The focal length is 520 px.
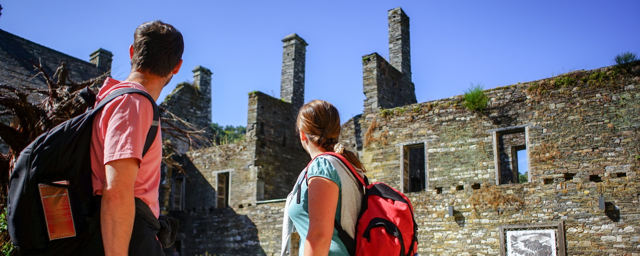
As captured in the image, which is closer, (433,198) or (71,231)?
(71,231)

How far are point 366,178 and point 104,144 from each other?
4.91ft

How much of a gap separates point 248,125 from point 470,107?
890cm

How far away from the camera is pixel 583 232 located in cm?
1179

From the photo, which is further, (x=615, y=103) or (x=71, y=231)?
(x=615, y=103)

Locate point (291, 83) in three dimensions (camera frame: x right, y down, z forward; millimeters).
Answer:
(-1162, -1811, 21156)

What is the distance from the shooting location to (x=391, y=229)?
8.44ft

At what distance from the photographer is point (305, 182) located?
9.25 ft

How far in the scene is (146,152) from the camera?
2.27 metres

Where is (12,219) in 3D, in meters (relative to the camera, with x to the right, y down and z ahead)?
(-1.22, 0.36, 2.05)

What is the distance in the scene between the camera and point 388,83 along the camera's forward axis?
1731 centimetres

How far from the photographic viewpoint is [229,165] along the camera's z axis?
66.2 feet

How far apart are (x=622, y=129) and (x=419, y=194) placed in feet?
17.1

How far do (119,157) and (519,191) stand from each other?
1232cm

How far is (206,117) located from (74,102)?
17.6 meters

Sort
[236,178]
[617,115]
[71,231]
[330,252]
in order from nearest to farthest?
[71,231], [330,252], [617,115], [236,178]

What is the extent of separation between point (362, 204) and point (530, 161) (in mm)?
11318

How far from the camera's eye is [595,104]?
12.4 meters

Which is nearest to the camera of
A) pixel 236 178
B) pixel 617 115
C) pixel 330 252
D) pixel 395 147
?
pixel 330 252

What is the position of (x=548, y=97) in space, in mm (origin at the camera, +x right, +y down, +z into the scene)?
(5765, -768, 13047)

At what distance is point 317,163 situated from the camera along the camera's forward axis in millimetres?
2750

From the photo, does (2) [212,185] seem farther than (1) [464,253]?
Yes

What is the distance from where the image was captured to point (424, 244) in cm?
1394
